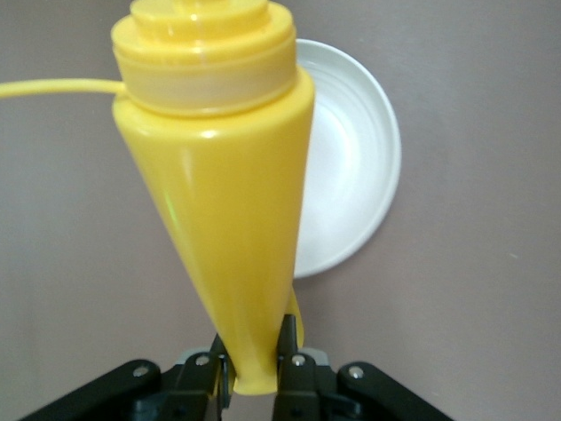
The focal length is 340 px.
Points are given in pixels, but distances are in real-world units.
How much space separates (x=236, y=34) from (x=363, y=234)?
21.8cm

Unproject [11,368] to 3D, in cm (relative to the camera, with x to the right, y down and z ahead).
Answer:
(-30.2, 17.7, 38.5)

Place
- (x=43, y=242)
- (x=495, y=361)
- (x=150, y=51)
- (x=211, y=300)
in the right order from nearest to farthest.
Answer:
1. (x=150, y=51)
2. (x=211, y=300)
3. (x=495, y=361)
4. (x=43, y=242)

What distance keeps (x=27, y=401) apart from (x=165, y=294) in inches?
8.31

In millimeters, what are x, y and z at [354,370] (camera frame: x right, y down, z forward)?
(24, 51, 109)

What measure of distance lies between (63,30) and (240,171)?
0.450 meters

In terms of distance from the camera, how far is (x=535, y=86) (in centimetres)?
26.0

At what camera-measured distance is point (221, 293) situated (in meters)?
0.094

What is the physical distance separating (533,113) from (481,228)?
0.316 ft

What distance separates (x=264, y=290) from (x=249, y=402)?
26.0 cm

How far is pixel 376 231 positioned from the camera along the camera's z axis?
28.6 centimetres

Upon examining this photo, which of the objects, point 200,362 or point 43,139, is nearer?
point 200,362

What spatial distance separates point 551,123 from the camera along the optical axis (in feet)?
0.839

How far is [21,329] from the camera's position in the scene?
38.4 centimetres

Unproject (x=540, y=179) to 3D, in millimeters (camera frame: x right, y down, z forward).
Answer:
(196, -23, 256)

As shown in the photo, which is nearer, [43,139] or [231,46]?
[231,46]

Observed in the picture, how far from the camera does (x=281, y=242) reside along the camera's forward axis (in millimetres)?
87

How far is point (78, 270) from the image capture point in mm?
368

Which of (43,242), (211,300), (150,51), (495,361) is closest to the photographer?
(150,51)

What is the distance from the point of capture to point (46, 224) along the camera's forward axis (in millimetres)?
383

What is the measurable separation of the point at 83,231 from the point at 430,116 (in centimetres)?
36.0

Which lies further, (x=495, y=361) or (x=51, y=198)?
(x=51, y=198)

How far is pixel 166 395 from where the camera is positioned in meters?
0.096
